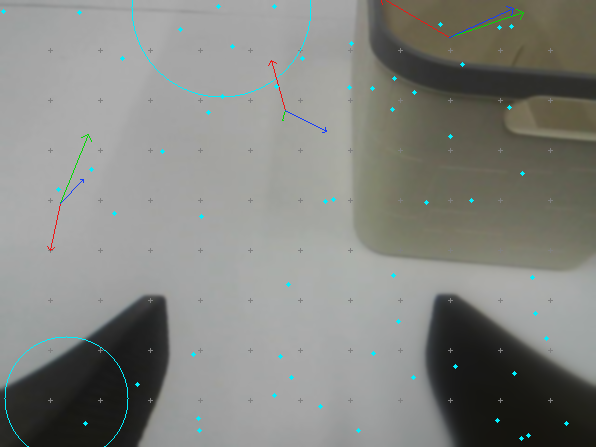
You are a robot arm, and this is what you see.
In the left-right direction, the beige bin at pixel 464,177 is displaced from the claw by 120 mm right.
